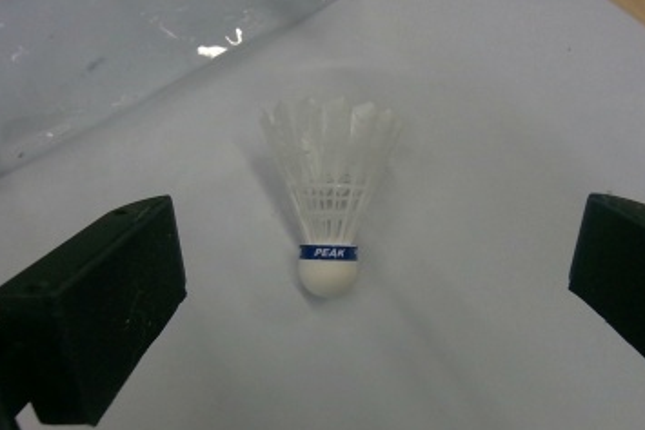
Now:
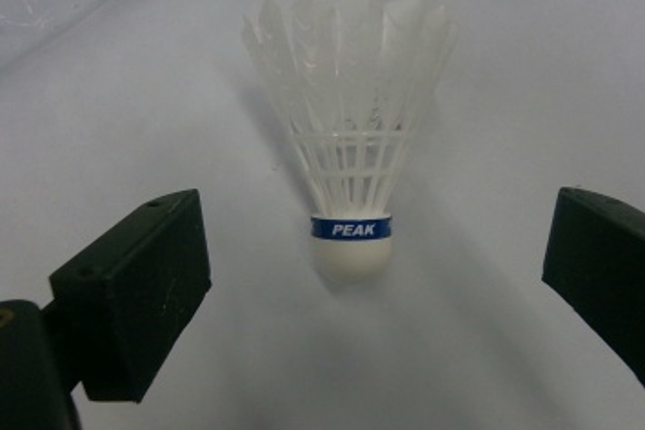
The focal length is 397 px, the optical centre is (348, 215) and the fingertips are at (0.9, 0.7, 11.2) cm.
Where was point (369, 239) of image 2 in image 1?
[341, 260]
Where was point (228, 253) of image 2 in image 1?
[232, 275]
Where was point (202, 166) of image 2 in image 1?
[218, 210]
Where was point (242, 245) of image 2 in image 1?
[244, 270]
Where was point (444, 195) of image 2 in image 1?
[398, 237]
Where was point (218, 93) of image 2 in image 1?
[235, 160]
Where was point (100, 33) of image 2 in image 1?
[151, 115]
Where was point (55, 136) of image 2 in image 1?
[107, 186]
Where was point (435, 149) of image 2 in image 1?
[391, 204]
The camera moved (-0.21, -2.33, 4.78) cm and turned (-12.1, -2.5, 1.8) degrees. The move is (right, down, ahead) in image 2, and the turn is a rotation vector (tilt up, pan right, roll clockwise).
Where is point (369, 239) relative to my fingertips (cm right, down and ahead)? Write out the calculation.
Same point in image 1: (341, 260)
Lens distortion: small
With the camera's turn undone = (341, 260) rotated by (12.1, 2.5, -1.8) degrees = (358, 176)
Disparity in y = 176 − 239 = -63 px
Pixels from centre = 176 − 215 = -39 px
Depth = (focal length × move down − pixels from centre × move ahead) / disparity = (397 × (-2.33) − (-39) × 4.78) / (-63) = (-925.01 − (-186.42)) / (-63) = -738.59 / (-63) = 11.7 cm
Right of the camera = (x − centre x) × depth / focal length = (369 − 348) × 11.7 / 397 = 0.6 cm
Down from the camera = (y − centre y) × depth / focal length = (239 − 215) × 11.7 / 397 = 0.7 cm
From the fingertips = (right, down, depth) − fingertips = (0.6, 0.7, 11.7) − (0.9, 0.7, 11.2) = (-0.3, 0.0, 0.5) cm
Between the fingers? yes
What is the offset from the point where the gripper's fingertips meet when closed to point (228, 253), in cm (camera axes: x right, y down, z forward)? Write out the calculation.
Same point in image 1: (232, 275)
Lens distortion: small
With the camera's turn undone = (232, 275) rotated by (12.1, 2.5, -1.8) degrees = (252, 194)
Disparity in y = 194 − 253 = -59 px
Pixels from centre = 194 − 215 = -21 px
Depth = (focal length × move down − pixels from centre × move ahead) / disparity = (397 × (-2.33) − (-21) × 4.78) / (-59) = (-925.01 − (-100.38)) / (-59) = -824.63 / (-59) = 14.0 cm
Right of the camera = (x − centre x) × depth / focal length = (228 − 348) × 14.0 / 397 = -4.2 cm
Down from the camera = (y − centre y) × depth / focal length = (253 − 215) × 14.0 / 397 = 1.3 cm
From the fingertips = (right, down, depth) − fingertips = (-4.2, 1.3, 14.0) − (0.9, 0.7, 11.2) = (-5.1, 0.6, 2.8) cm
Between the fingers? no
